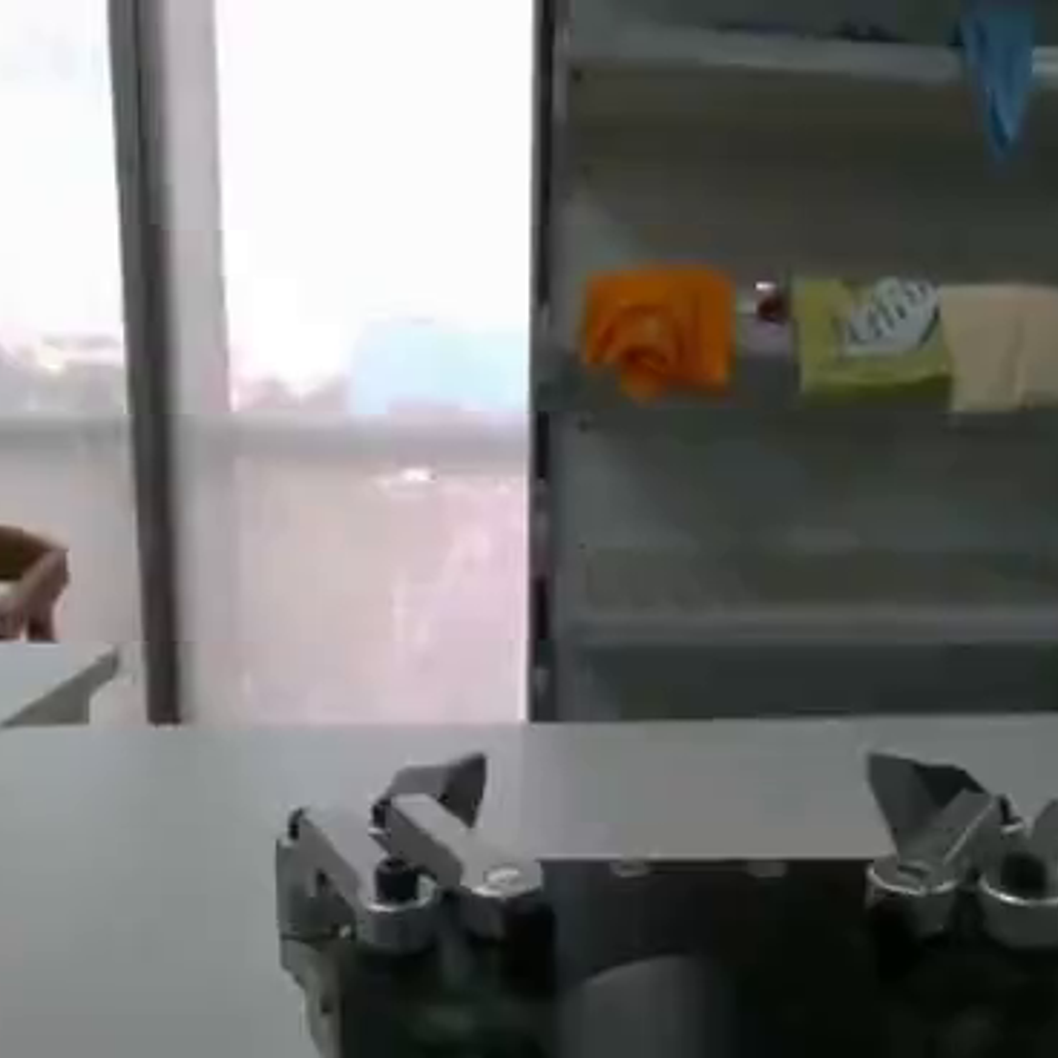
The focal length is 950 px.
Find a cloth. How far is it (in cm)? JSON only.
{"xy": [656, 309], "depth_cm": 113.2}
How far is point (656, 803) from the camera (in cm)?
51.9
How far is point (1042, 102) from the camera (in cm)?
125.6
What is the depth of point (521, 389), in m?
1.704
